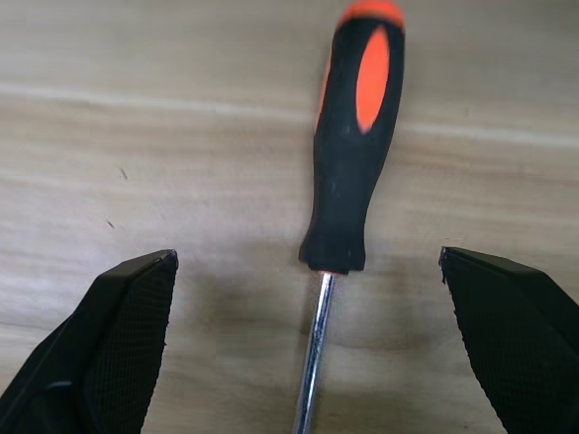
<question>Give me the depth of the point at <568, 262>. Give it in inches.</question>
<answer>5.2</answer>
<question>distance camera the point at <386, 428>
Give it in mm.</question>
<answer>120</answer>
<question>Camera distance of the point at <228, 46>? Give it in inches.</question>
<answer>5.6</answer>
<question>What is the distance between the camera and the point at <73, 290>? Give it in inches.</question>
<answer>4.9</answer>
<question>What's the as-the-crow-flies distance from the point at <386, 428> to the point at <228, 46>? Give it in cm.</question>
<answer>14.1</answer>
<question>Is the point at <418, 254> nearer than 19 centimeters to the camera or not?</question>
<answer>Yes</answer>
